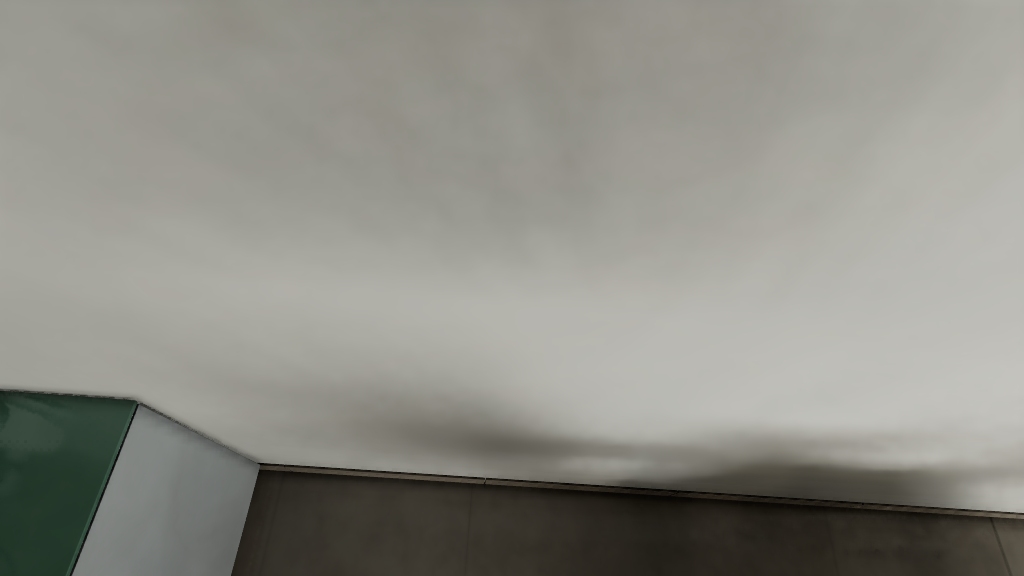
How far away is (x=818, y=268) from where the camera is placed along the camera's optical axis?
0.455m

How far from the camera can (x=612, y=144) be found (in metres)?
0.336

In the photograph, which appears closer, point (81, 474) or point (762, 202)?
point (762, 202)

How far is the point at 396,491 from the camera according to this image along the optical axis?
167.7 cm

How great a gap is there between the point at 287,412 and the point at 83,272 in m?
0.547

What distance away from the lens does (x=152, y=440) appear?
3.409 ft

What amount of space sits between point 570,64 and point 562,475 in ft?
4.645

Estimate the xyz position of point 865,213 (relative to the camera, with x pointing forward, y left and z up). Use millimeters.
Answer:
(385, -261, 55)

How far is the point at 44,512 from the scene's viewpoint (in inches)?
34.40

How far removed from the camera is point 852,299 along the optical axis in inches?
19.75

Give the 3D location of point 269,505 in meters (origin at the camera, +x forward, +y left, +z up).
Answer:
(1.625, 0.756, -0.678)

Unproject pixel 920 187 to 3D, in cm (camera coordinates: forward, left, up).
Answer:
(35.7, -28.0, 6.9)

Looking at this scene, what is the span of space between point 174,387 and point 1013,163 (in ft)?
3.578

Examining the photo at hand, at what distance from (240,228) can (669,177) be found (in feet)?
1.153

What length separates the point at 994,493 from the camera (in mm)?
1431

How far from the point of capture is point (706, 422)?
3.036ft

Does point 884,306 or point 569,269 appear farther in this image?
point 884,306

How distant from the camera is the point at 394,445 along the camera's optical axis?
4.108ft

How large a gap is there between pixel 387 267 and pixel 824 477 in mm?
1356

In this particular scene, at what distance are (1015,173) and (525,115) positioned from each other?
0.323 m

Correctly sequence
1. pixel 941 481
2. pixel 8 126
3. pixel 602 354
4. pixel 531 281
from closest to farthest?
1. pixel 8 126
2. pixel 531 281
3. pixel 602 354
4. pixel 941 481

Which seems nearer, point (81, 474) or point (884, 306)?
point (884, 306)

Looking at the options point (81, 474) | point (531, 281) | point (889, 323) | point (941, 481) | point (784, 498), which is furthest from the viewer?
point (784, 498)
